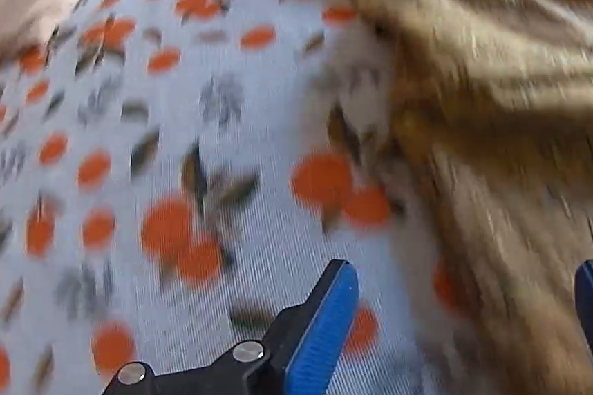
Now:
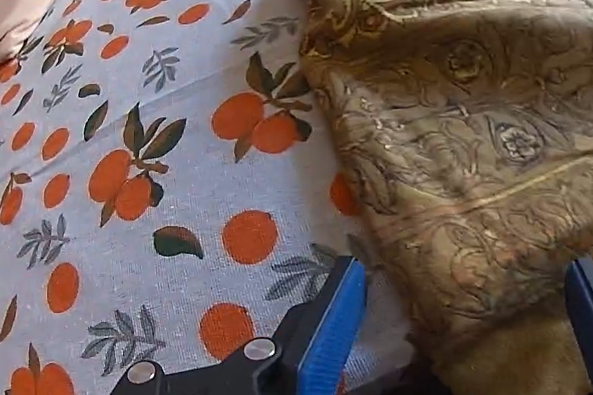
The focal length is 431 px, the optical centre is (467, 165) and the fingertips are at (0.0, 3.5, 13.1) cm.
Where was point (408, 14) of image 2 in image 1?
[517, 95]
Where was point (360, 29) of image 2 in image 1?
[467, 105]
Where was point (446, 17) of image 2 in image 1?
[554, 104]
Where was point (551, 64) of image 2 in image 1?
out of view
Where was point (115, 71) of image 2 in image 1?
[166, 92]
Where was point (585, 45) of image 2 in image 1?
out of view
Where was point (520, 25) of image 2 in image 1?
out of view
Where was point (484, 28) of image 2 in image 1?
[589, 118]
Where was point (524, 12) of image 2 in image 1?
out of view
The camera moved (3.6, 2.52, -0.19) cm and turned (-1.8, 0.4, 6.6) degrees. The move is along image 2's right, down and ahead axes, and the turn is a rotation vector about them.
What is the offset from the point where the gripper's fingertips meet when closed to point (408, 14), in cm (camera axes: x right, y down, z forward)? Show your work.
Same point in image 1: (517, 95)
Lens distortion: small
With the camera's turn undone = (517, 95) rotated by (1.8, -0.4, -6.6) degrees = (505, 76)
Shift in x = 505 - 408 = 97 px
Pixels from centre = 505 - 467 = 38 px
Depth = (focal length · move right - pixels from centre · move ahead) / shift = (431 · 3.6 - 38 · (-0.19)) / 97 = (1551.6 - (-7.22)) / 97 = 1558.82 / 97 = 16.1 cm
Right of the camera ≈ -2.3 cm
Down from the camera ≈ -6.0 cm
From the fingertips = (right, down, depth) - fingertips = (-2.3, -6.0, 16.1) - (0.0, 3.5, 13.1) = (-2.3, -9.5, 3.0) cm
Is that point where the fingertips would close? no
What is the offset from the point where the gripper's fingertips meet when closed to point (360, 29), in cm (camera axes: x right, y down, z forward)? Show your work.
Same point in image 1: (467, 105)
Lens distortion: small
With the camera's turn undone = (467, 105) rotated by (1.8, -0.4, -6.6) degrees = (456, 92)
Shift in x = 456 - 360 = 96 px
Pixels from centre = 456 - 467 = -11 px
Depth = (focal length · move right - pixels from centre · move ahead) / shift = (431 · 3.6 - (-11) · (-0.19)) / 96 = (1551.6 - 2.09) / 96 = 1549.51 / 96 = 16.1 cm
Right of the camera ≈ -4.2 cm
Down from the camera ≈ -5.4 cm
From the fingertips = (right, down, depth) - fingertips = (-4.2, -5.4, 16.1) - (0.0, 3.5, 13.1) = (-4.2, -8.9, 3.0) cm
Is that point where the fingertips would close? no
